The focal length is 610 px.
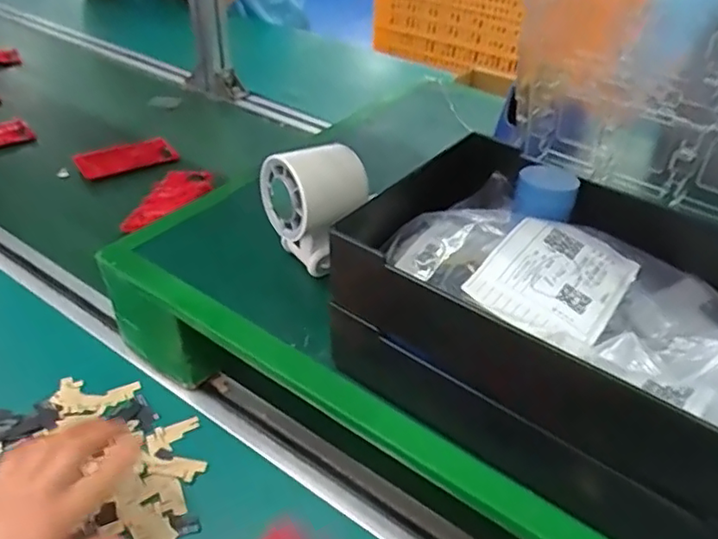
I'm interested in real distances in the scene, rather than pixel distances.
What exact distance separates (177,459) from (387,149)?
401 millimetres

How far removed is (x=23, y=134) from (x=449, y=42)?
127.3cm

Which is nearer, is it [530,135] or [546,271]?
[546,271]

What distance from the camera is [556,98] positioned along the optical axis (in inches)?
14.89

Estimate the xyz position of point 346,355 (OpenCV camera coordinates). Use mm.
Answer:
(-11, 73, 518)

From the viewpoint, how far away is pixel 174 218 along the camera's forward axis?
514 millimetres

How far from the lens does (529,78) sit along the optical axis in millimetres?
375

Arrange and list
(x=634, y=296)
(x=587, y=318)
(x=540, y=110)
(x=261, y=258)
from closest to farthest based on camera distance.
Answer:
(x=587, y=318), (x=634, y=296), (x=540, y=110), (x=261, y=258)

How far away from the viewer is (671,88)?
12.96 inches

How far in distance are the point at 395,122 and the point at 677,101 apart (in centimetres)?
46.8

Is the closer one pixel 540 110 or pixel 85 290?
pixel 540 110

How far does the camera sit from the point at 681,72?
320 mm

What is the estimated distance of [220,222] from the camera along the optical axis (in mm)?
508

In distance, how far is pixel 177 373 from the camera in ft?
1.695

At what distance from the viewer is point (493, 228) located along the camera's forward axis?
361mm

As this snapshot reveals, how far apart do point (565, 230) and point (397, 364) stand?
21.7 cm

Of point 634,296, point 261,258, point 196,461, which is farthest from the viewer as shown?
point 261,258

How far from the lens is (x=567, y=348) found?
11.01 inches

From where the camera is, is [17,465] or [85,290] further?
[85,290]

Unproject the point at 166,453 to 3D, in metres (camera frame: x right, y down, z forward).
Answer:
(-0.148, 0.142, 0.472)

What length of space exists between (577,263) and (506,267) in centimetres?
4.6

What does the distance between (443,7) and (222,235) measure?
141.5 cm

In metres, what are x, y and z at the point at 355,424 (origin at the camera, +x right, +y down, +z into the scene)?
(-0.002, 0.096, 0.377)
